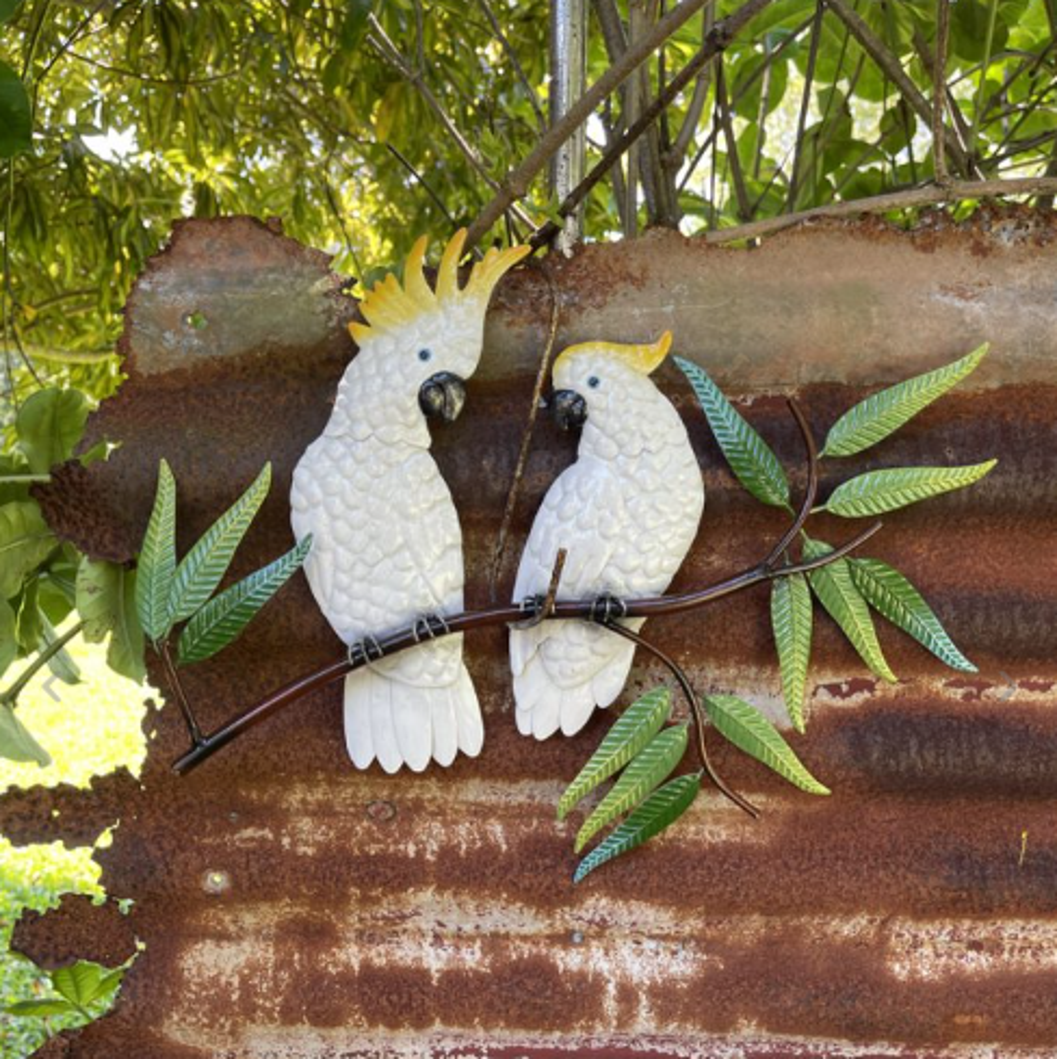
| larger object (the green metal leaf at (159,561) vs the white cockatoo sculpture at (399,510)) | white cockatoo sculpture |
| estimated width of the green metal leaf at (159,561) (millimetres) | 21 |
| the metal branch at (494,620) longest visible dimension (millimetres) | 440 |
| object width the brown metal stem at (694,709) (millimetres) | 7 |
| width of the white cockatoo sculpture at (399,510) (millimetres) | 102 |
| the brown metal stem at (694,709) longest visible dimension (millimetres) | 151 |
